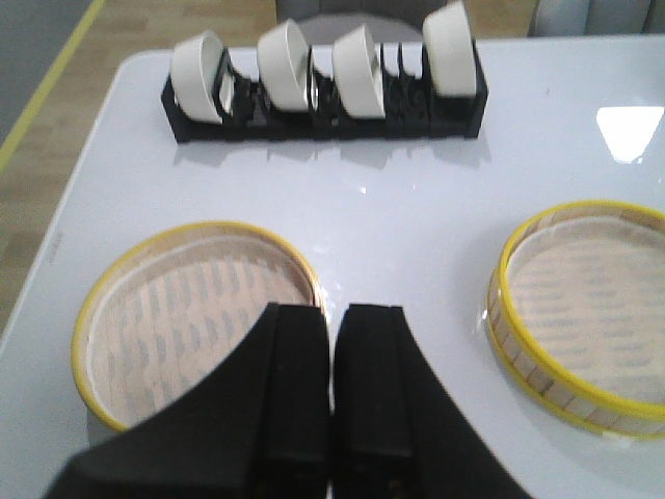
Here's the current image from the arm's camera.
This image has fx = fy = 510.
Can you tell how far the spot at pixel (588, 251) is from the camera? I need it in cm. 51.6 centimetres
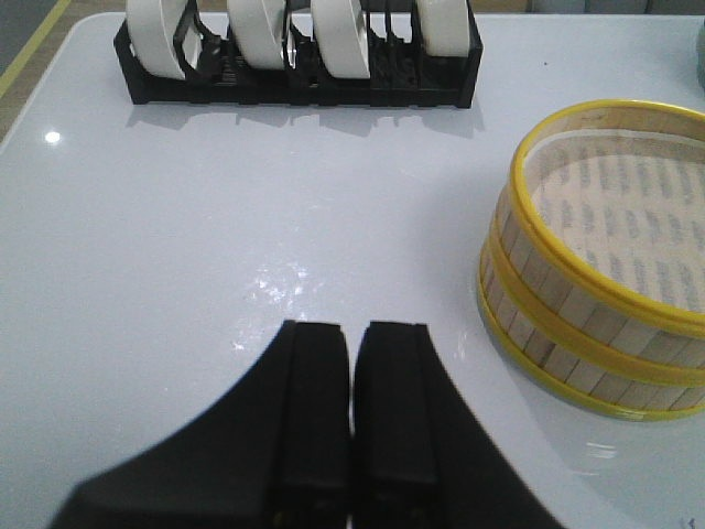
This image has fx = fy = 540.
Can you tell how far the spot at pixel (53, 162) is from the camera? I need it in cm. 57.3 centimetres
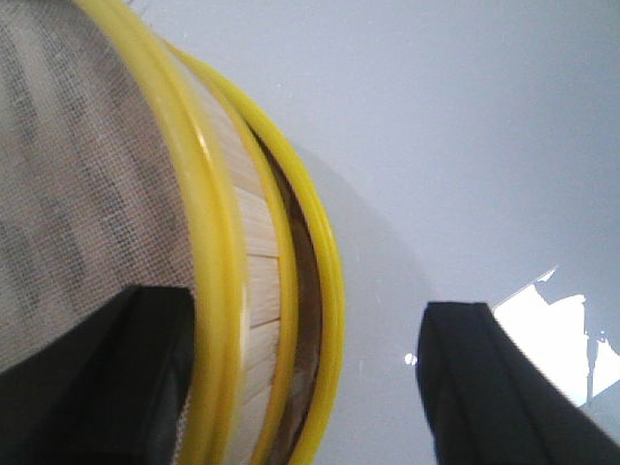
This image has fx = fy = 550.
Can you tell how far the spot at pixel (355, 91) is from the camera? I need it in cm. 25.7 centimetres
